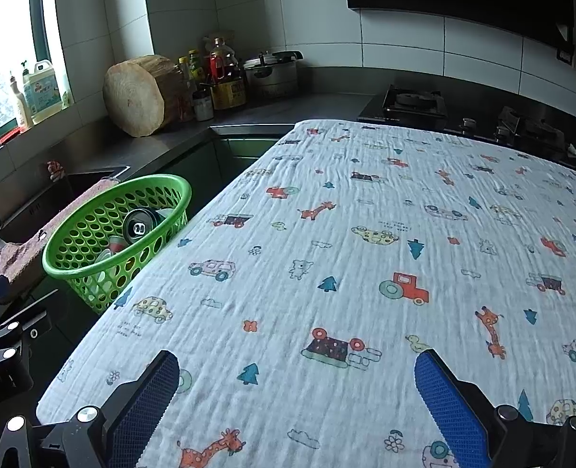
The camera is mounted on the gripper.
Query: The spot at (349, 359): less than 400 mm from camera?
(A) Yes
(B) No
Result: (A)
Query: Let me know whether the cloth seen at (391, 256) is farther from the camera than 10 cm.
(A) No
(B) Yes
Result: (B)
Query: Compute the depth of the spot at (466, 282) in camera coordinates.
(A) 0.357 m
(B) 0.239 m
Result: (B)
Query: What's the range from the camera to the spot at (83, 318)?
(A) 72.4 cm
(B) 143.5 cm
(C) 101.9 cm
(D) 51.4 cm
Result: (D)
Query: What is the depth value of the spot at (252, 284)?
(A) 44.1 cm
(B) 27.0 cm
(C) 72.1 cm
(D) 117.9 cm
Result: (B)
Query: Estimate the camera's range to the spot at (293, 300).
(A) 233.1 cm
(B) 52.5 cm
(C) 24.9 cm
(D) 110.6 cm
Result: (C)
